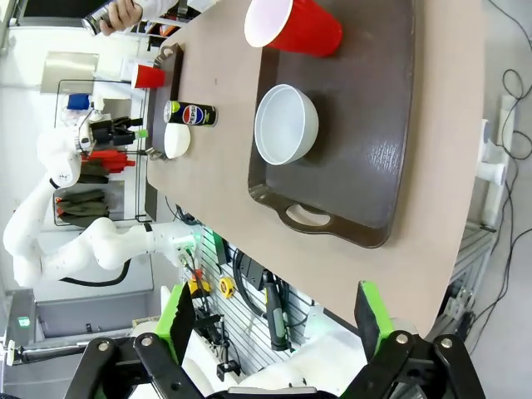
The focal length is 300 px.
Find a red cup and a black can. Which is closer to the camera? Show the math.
Red cup: pixel (288, 25), depth ≈ 29.9 cm
Black can: pixel (178, 112), depth ≈ 61.4 cm
Depths: 29.9 < 61.4
Closer: red cup
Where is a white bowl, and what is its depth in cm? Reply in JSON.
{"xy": [287, 124], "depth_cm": 45.2}
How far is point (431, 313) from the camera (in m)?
0.292
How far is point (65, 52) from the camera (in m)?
3.116
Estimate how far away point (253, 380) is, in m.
0.442
